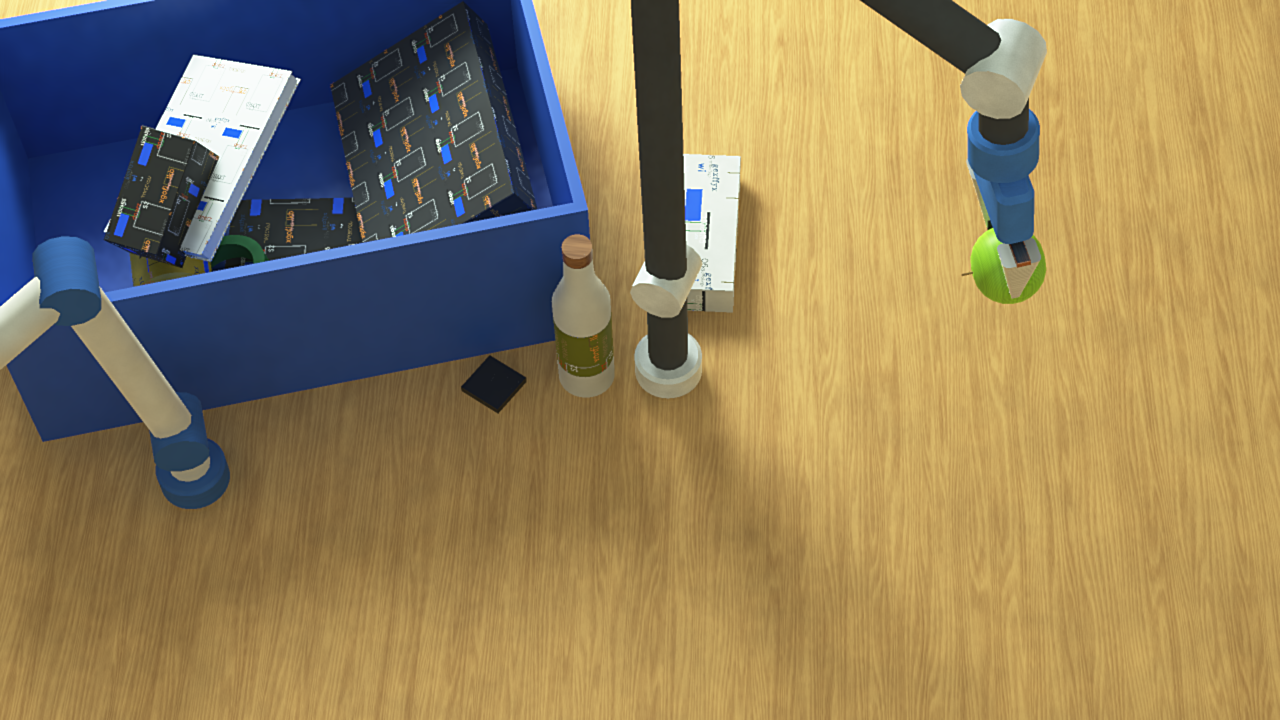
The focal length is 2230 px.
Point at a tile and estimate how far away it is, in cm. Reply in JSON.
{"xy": [493, 384], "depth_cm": 237.8}
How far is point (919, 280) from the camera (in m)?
2.451
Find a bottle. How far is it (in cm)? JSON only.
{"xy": [582, 323], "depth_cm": 226.1}
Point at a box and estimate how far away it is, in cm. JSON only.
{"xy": [160, 195], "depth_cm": 226.8}
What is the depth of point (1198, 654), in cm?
219.6
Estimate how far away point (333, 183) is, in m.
2.539
